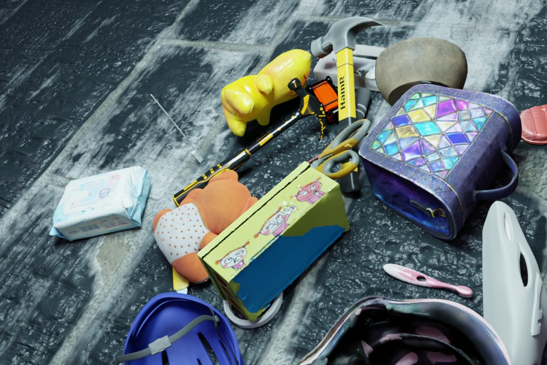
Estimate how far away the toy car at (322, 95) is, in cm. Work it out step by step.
Edges: (314, 83), (337, 121)
Real size ≈ 8.6 cm
Apparent size = √((337 - 314)² + (121 - 83)²) = 44 px
Focal length ≈ 550 px
Depth = focal length × real size / apparent size = 550 × 8.6 / 44 = 107.5 cm
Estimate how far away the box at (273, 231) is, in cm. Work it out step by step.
Edges: (219, 293), (339, 188)
Real size ≈ 23.9 cm
Apparent size = √((339 - 219)² + (293 - 188)²) = 159 px
Depth = focal length × real size / apparent size = 550 × 23.9 / 159 = 82.7 cm
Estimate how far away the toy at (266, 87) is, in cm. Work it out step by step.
Edges: (223, 114), (311, 63)
Real size ≈ 19.5 cm
Apparent size = √((311 - 223)² + (114 - 63)²) = 102 px
Depth = focal length × real size / apparent size = 550 × 19.5 / 102 = 105.1 cm
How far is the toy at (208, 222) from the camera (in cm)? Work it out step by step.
Edges: (166, 258), (256, 198)
Real size ≈ 18.2 cm
Apparent size = √((256 - 166)² + (258 - 198)²) = 108 px
Depth = focal length × real size / apparent size = 550 × 18.2 / 108 = 92.7 cm
